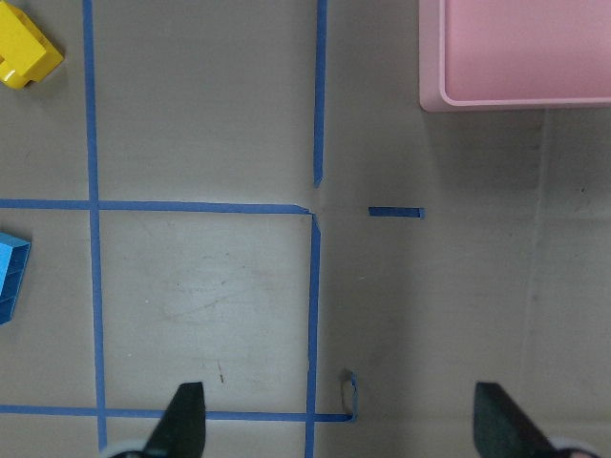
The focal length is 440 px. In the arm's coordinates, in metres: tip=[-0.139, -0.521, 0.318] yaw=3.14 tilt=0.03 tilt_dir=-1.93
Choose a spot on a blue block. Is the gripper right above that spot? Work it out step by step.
Blue block: at (13, 248)
Where the gripper would land: (318, 258)
Gap right in the picture ~ -0.314 m
Gap up in the picture ~ 0.021 m
Picture right, in the arm's axes = (cos(yaw), sin(yaw)) = (cos(3.14), sin(3.14)) = (-1.000, 0.002)
Picture up, in the arm's axes = (-sin(yaw), cos(yaw)) = (-0.002, -1.000)
Move = gap right * picture right + gap up * picture up = -0.314 * (-1.000, 0.002) + 0.021 * (-0.002, -1.000) = (0.314, -0.022) m
Goal = tip + move = (-0.139, -0.521) + (0.314, -0.022) = (0.175, -0.543) m
Distance to move = sqrt(0.314**2 + (-0.022)**2) = 0.315 m
Lined up (within 0.02 m)? 0.315 >= 0.02, so no
